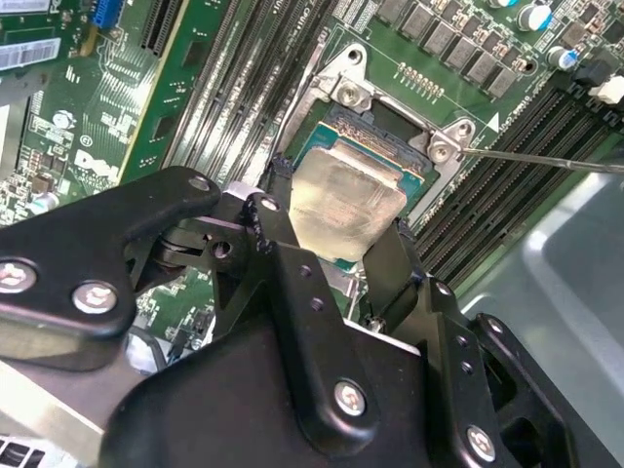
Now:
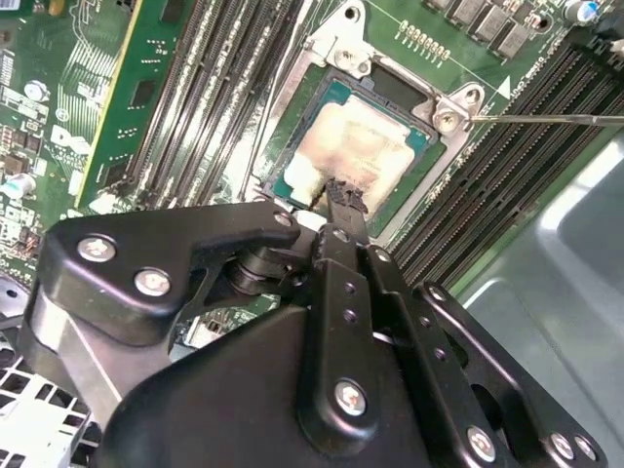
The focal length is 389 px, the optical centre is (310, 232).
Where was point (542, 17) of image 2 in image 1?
[528, 61]
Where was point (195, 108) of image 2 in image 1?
[209, 137]
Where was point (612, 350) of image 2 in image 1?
[585, 366]
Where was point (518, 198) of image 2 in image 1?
[506, 220]
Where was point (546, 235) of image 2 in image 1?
[532, 255]
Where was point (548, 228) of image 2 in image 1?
[534, 249]
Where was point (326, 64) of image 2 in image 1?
[330, 100]
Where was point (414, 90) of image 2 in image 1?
[411, 123]
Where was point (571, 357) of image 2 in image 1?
[549, 370]
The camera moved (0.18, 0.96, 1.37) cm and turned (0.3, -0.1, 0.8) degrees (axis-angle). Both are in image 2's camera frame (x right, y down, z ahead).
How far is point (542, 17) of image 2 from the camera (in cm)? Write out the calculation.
In image 1: (528, 61)
Lens distortion: small
Without the rotation = (528, 61) rotated by (-0.3, 0.1, -0.8) degrees = (526, 60)
Shift in y = 60 − 17 = 43 px
Pixels from centre = 60 − 232 = -172 px
Depth = (focal length × move down − pixels from centre × move ahead) ÷ shift = (389 × 0.96 − (-172) × 1.37) ÷ 43 = (373.44 − (-235.64)) ÷ 43 = 609.08 ÷ 43 = 14.2 cm
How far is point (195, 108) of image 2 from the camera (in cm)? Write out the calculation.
In image 1: (209, 137)
Lens distortion: small
Without the rotation = (209, 137) rotated by (-0.3, 0.1, -0.8) degrees = (209, 141)
Shift in y = 141 − 108 = 33 px
Pixels from centre = 141 − 232 = -91 px
Depth = (focal length × move down − pixels from centre × move ahead) ÷ shift = (389 × 0.96 − (-91) × 1.37) ÷ 33 = (373.44 − (-124.67)) ÷ 33 = 498.11 ÷ 33 = 15.1 cm
